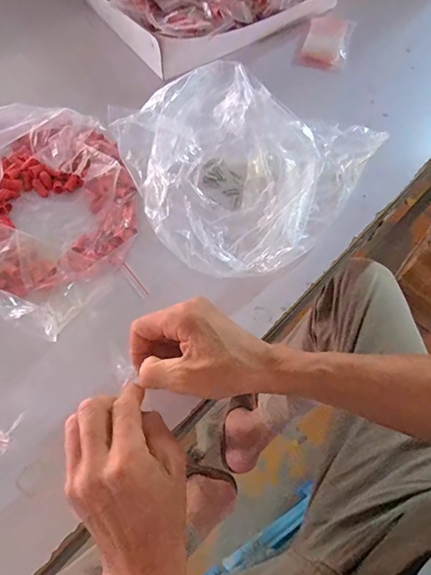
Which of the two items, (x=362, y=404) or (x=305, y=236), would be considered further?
(x=305, y=236)

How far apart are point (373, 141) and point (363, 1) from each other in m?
0.961

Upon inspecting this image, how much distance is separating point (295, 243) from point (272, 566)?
353 mm

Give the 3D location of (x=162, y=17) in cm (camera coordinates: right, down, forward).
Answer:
(-7.3, -37.5, 55.5)

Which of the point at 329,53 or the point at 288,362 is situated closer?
the point at 288,362

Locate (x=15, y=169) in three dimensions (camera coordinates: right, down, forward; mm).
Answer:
(-243, -142, 483)

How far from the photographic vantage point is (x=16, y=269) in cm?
40.9

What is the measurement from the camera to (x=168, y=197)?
37.4cm

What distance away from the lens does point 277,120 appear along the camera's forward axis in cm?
47.3

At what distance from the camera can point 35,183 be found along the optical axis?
18.89 inches

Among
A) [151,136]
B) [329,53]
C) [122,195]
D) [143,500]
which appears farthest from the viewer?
[329,53]

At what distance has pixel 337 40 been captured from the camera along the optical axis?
62.0 centimetres

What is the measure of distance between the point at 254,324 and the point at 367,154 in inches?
9.73

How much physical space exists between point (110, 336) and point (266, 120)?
0.307 metres

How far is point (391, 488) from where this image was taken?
432mm

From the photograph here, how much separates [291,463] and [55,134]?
36.84 inches

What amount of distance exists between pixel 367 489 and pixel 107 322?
0.341 m

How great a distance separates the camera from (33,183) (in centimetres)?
48.0

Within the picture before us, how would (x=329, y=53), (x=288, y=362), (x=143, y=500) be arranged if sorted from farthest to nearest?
(x=329, y=53)
(x=288, y=362)
(x=143, y=500)

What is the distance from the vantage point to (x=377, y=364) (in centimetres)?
32.9

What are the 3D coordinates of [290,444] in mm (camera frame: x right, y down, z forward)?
(196, 412, 1047)

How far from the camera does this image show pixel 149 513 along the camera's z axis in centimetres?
27.1

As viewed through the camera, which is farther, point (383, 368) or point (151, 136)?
point (151, 136)
